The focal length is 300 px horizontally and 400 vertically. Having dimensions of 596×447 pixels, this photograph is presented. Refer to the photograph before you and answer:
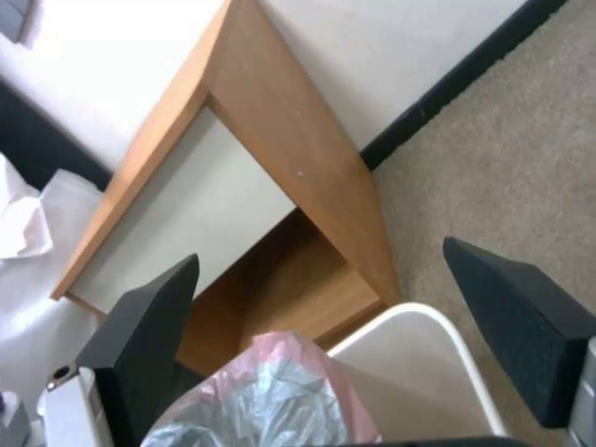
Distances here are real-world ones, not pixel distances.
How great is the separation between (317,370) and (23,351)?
1.624ft

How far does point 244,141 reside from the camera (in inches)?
13.59

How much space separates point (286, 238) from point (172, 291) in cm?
66.9

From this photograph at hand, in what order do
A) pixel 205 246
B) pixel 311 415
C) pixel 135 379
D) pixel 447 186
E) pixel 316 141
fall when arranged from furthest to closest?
pixel 447 186, pixel 316 141, pixel 205 246, pixel 311 415, pixel 135 379

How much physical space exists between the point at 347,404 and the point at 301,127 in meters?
0.34

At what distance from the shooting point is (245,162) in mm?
358

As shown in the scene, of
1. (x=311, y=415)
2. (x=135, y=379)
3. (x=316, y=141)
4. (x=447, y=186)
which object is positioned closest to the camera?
(x=135, y=379)

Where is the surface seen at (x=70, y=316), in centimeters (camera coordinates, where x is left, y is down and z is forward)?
(40.5, 12.2, 52.8)

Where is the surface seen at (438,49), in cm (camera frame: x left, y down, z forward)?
(-29.1, -27.2, 62.3)

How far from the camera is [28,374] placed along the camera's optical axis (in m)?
0.45

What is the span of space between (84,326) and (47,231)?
14.9 cm

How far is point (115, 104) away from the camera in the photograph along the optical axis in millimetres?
659

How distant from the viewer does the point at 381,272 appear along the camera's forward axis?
52.9 centimetres

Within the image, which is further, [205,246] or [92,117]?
[92,117]

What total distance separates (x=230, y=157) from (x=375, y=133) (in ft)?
1.53

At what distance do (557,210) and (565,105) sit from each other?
15.6cm

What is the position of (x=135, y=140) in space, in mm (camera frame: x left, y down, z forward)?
(349, -135, 643)

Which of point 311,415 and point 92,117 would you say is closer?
point 311,415

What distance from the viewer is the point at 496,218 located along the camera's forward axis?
507mm

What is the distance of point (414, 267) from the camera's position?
0.57 metres

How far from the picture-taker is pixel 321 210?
1.389ft

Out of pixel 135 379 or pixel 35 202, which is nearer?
pixel 135 379

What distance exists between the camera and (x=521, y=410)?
0.38m
